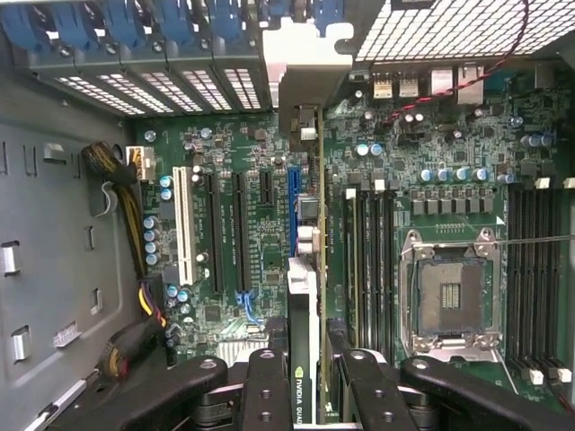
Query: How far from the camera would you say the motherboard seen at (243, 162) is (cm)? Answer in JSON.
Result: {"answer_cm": 26.4}
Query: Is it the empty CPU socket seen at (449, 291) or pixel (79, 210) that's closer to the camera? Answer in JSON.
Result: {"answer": "pixel (79, 210)"}
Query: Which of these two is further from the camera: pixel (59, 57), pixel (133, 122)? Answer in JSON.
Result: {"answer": "pixel (133, 122)"}
